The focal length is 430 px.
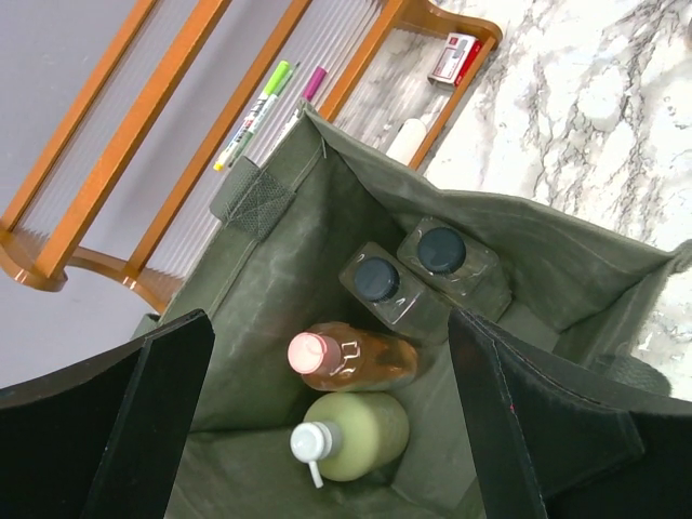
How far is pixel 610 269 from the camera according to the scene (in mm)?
198

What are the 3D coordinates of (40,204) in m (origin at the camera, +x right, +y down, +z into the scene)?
(-0.269, -0.052, 0.365)

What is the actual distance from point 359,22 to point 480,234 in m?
0.297

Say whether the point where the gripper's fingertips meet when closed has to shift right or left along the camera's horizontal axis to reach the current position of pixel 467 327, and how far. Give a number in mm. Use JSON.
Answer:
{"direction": "right", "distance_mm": 43}

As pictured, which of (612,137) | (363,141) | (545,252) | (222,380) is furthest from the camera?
(363,141)

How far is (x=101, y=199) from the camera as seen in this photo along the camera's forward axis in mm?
330

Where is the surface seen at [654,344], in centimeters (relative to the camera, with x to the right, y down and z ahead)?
(28.8, 7.5, 39.6)

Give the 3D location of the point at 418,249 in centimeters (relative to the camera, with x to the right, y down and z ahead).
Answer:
(5.3, -1.2, 32.9)

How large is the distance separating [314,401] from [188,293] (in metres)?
0.211

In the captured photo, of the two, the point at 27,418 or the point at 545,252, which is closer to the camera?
the point at 27,418

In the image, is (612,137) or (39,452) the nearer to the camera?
(39,452)

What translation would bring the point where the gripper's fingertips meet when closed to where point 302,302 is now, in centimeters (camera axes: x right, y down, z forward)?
(-2.8, 0.9, 16.2)

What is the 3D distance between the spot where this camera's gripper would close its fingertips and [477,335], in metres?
0.053

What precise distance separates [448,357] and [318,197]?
0.269 metres

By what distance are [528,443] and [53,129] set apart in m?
0.534

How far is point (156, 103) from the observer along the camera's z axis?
12.89 inches

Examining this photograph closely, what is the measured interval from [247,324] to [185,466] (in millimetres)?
99

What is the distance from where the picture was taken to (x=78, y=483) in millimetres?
76

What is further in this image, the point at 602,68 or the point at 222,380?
the point at 602,68

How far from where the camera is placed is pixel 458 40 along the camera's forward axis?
21.45 inches

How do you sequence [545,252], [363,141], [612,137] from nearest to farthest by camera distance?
[545,252] → [612,137] → [363,141]

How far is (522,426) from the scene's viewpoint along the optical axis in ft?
0.290

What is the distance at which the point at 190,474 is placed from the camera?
27.0 centimetres

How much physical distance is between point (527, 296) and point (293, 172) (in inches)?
10.38

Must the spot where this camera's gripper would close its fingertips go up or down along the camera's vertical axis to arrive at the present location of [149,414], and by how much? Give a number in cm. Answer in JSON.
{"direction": "down", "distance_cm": 1.8}

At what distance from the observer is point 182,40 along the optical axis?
331mm

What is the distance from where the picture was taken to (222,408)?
30.0cm
